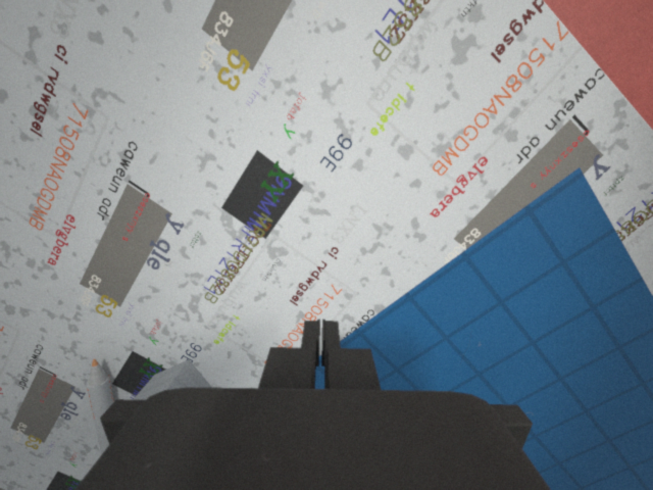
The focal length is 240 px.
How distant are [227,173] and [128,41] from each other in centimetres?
7.5

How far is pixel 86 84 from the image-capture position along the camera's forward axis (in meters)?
0.124

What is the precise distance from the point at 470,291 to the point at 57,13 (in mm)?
269

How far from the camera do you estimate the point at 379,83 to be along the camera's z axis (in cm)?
12.1

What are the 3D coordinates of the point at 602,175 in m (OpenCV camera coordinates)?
(0.154, -0.039, 0.133)

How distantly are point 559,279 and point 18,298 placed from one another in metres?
0.363

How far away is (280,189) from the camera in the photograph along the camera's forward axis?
0.455 feet

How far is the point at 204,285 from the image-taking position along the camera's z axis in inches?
6.25

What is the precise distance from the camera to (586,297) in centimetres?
15.5

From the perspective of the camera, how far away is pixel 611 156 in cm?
13.0

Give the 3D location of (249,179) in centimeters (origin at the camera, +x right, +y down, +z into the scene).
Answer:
(-4.4, -3.8, 13.7)

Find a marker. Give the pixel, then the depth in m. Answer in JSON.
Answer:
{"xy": [99, 399], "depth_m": 0.177}

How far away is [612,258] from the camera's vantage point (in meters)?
0.147

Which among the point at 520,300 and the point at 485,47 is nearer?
the point at 485,47

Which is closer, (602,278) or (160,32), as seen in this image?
(160,32)

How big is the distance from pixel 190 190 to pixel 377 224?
112mm

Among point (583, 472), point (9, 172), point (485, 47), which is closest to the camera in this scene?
point (485, 47)

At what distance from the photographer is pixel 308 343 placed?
9.4 centimetres
